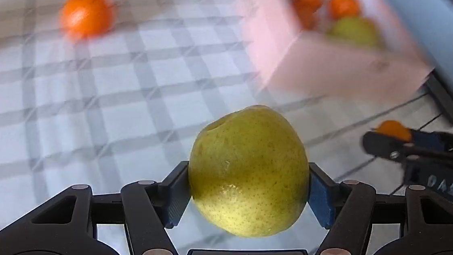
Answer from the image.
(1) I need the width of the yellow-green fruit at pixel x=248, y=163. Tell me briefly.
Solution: That'd be about 52 millimeters.
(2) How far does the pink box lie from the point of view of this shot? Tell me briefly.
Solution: About 250 millimeters.
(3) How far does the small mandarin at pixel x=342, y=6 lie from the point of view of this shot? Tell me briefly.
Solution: Looks like 392 millimeters.
